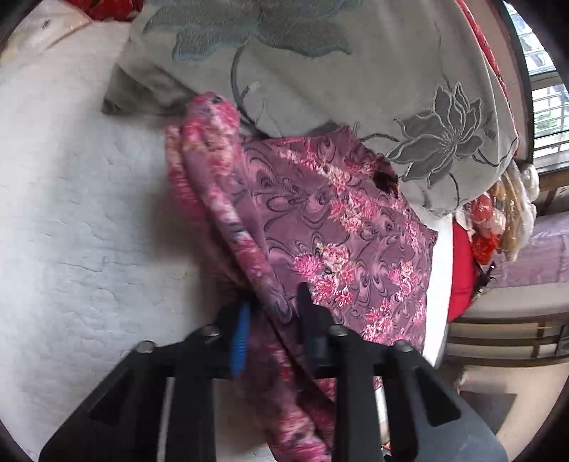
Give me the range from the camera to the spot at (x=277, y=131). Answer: 20.2cm
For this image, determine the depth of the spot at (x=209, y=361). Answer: 6.7cm
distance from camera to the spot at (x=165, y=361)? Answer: 6.4cm
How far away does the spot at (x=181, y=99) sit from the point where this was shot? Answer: 14.9cm
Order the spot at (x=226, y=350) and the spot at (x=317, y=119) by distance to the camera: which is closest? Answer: the spot at (x=226, y=350)
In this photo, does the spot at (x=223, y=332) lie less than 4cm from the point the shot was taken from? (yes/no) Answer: no
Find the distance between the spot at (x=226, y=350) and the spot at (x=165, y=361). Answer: 2.5cm
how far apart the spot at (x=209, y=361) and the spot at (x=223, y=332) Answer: 1.8cm
